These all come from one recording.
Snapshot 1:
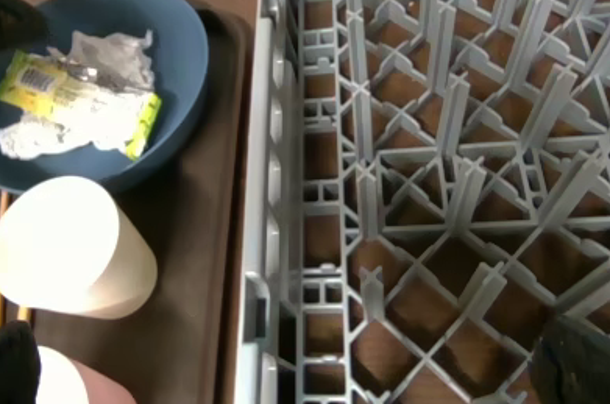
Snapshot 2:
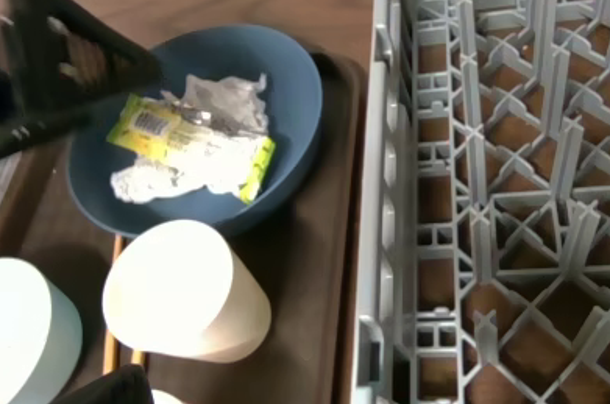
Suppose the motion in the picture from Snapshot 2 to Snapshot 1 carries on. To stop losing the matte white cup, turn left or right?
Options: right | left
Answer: left
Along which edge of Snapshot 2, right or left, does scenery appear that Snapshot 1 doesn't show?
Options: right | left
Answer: left
